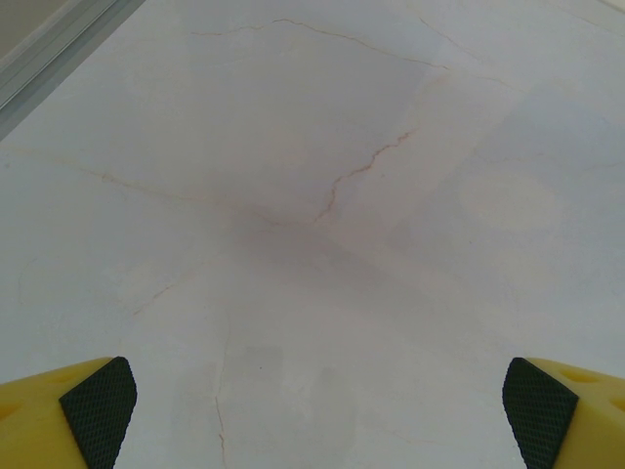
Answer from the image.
A string stretched from the white tabletop near 322,195 to the surface at 144,346 would measure 12.7 cm.
Measured from the camera, the closer of the surface at 245,32 and the surface at 144,346 is the surface at 144,346.
From the lens, the surface at 598,290 is about 23.8 cm away.
Depth comparison of the surface at 458,149 and the surface at 70,333: the farther is the surface at 458,149.
For the surface at 395,163 versus the surface at 213,272, closer to the camera is the surface at 213,272.
The white tabletop near 322,195 is at a depth of 23.3 cm.
The vector from the surface at 458,149 to the surface at 598,290 has a length of 12.4 cm.
In the real scene, the surface at 245,32 and the surface at 213,272 are separated by 17.2 cm, point to point.
